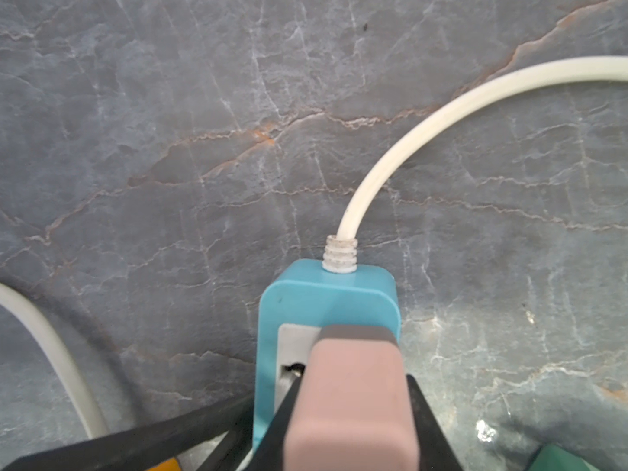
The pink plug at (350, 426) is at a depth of 5.5cm.
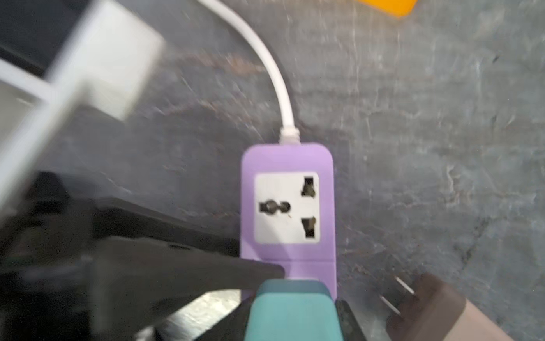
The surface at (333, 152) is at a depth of 16.5cm.
